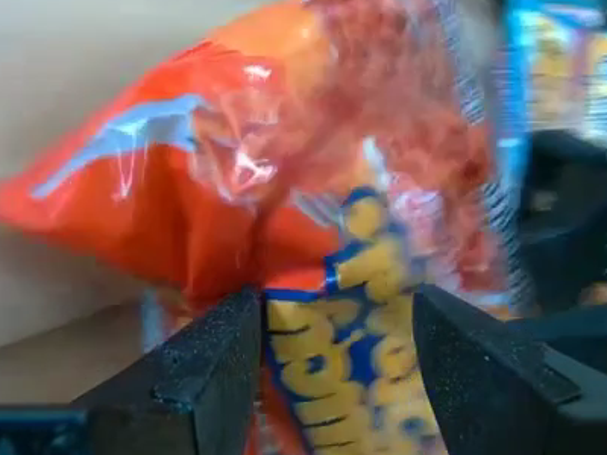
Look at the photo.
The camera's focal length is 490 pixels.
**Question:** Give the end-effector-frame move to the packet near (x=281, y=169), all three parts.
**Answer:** 0.013 metres to the left; 0.031 metres up; 0.001 metres back

